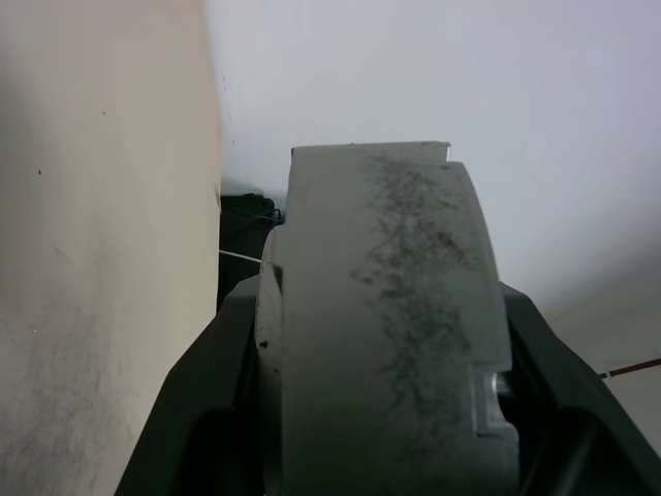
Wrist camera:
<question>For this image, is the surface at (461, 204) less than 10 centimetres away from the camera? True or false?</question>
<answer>True.</answer>
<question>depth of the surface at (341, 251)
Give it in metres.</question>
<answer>0.06</answer>
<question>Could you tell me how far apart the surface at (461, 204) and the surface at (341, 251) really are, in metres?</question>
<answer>0.02</answer>
